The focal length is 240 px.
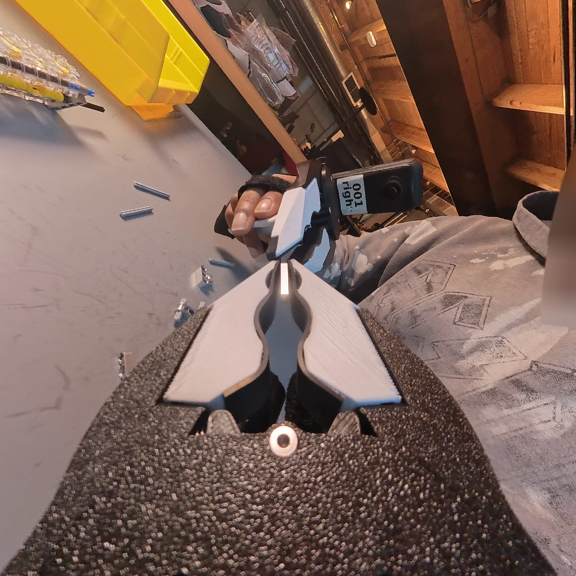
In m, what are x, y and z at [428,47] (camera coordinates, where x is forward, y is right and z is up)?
(3.121, 1.815, 3.101)

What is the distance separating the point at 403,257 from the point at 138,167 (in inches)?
14.55

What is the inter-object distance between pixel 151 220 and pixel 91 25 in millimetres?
241

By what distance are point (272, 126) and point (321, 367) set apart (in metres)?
0.666

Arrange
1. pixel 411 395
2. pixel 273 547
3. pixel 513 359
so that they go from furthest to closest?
pixel 513 359 → pixel 411 395 → pixel 273 547

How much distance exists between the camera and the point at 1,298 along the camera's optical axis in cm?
11.3

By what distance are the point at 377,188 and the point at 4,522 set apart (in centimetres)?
29.7

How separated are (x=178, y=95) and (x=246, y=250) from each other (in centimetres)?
26.6

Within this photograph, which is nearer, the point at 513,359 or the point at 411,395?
the point at 411,395

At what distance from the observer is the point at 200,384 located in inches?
2.67

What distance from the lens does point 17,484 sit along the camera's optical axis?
88mm

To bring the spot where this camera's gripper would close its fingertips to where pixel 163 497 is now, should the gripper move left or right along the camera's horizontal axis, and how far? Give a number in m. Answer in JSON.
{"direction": "left", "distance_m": 0.023}

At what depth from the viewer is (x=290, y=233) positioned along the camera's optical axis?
0.152 metres

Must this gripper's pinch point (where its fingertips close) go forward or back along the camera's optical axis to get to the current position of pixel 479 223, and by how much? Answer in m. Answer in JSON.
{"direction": "forward", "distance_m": 0.179}

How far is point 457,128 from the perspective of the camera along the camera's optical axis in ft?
11.837

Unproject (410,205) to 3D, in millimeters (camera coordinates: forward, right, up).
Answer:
(227, 115, 77)

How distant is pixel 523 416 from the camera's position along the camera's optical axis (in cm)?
18.9

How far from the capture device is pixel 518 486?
0.566 feet

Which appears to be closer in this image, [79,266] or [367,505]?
[367,505]

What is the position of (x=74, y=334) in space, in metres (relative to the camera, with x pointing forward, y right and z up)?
(0.128, -0.113, -0.024)

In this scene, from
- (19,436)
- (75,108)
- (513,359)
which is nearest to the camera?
(19,436)

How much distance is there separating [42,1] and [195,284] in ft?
1.138

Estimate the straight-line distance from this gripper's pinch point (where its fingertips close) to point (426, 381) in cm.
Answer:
10.1

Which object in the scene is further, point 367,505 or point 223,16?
point 223,16

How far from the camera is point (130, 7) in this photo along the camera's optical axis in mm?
254

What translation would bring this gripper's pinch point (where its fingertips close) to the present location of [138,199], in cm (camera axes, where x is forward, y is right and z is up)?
(7.9, -14.4, 7.1)

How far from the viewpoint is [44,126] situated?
0.193 metres
